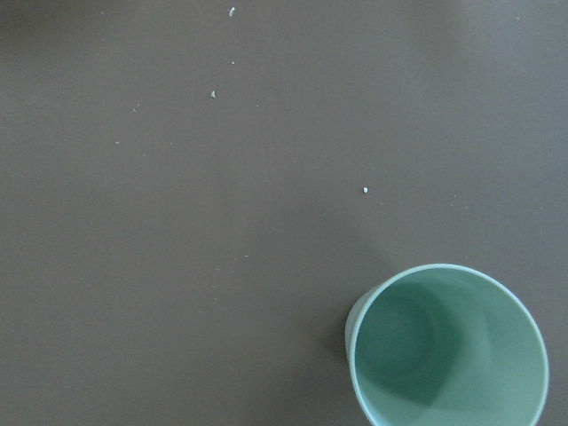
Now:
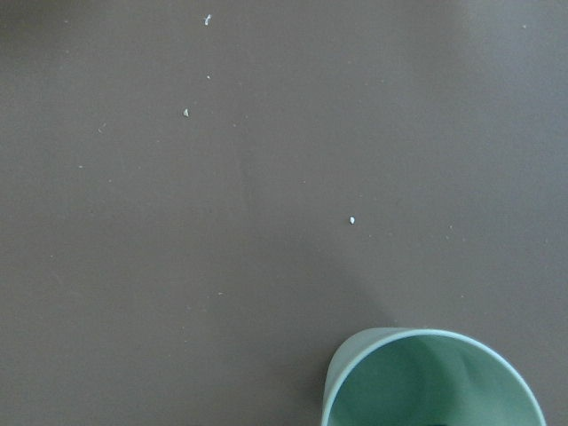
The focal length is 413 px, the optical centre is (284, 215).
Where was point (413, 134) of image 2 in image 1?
[419, 113]
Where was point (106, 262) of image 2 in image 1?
[141, 228]
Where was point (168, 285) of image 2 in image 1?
[198, 248]
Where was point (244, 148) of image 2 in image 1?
[266, 126]
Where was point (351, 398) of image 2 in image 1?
[367, 350]
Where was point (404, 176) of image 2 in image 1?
[411, 150]
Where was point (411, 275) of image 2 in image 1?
[419, 239]
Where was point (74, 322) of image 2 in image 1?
[112, 282]
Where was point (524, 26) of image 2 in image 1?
[517, 17]
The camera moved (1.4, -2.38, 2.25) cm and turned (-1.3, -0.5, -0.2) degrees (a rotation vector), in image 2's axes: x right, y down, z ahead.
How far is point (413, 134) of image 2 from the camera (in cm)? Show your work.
In image 1: (419, 113)
Lens distortion: small
Without the rotation = (419, 113) rotated by (1.3, 0.5, 0.2) degrees = (424, 103)
Parallax in y = 103 − 134 = -31 px
Pixels from centre = 103 − 215 = -112 px
Depth = (focal length × move down − pixels from centre × move ahead) / parallax = (413 × (-2.38) − (-112) × 2.25) / (-31) = (-982.94 − (-252)) / (-31) = -730.94 / (-31) = 23.6 cm
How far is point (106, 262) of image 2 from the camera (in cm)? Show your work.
In image 1: (141, 228)
Lens distortion: small
Without the rotation = (141, 228) rotated by (1.3, 0.5, 0.2) degrees = (145, 218)
Parallax in y = 218 − 262 = -44 px
Pixels from centre = 218 − 215 = 3 px
Depth = (focal length × move down − pixels from centre × move ahead) / parallax = (413 × (-2.38) − 3 × 2.25) / (-44) = (-982.94 − 6.75) / (-44) = -989.69 / (-44) = 22.5 cm
